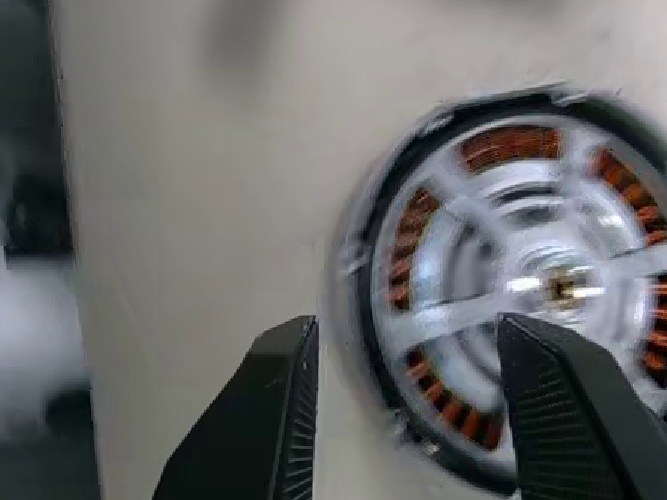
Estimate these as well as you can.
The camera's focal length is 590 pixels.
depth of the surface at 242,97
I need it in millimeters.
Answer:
145 mm
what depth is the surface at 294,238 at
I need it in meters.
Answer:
0.144 m
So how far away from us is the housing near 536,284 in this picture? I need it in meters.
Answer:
0.125 m
